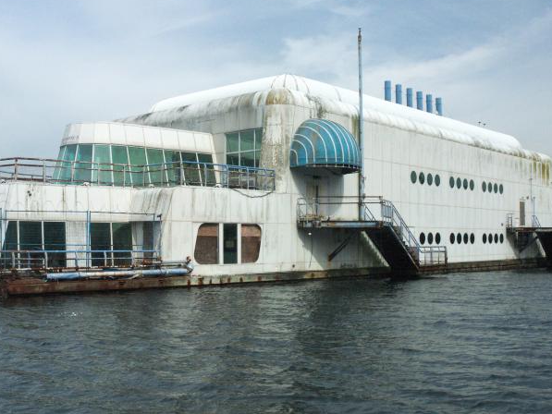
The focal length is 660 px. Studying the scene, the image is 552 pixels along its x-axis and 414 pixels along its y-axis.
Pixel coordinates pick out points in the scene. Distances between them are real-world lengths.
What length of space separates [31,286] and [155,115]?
21.8 m

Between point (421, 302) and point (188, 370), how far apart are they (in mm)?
16572

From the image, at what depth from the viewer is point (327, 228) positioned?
1592 inches

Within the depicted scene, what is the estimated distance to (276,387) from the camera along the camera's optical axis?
45.5 ft

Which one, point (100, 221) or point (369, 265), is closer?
point (100, 221)

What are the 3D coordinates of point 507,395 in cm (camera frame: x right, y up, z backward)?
(467, -385, -1381)

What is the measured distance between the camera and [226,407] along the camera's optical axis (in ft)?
40.6

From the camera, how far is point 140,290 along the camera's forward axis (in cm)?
3052

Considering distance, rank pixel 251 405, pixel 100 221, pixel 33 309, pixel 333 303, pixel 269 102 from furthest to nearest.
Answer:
pixel 269 102 > pixel 100 221 > pixel 333 303 > pixel 33 309 > pixel 251 405

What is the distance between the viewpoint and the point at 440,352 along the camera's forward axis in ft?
59.5

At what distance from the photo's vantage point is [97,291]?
29.0 meters

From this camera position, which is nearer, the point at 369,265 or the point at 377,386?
the point at 377,386

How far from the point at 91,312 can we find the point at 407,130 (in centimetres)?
3058

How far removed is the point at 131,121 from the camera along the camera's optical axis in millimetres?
48103

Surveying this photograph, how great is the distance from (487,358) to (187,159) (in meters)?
26.0

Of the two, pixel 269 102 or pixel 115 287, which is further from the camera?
pixel 269 102

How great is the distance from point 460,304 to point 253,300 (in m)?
8.91

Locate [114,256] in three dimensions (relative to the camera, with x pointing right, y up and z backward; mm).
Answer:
(-8303, -2534, -33300)

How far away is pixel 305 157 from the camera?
38.3 m

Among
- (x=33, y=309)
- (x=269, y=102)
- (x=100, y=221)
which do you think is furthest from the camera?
(x=269, y=102)

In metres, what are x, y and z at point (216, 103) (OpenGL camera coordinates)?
(-3.79, 6.57, -42.11)

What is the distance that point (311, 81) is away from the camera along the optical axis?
45.7 m

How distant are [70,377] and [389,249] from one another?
1253 inches
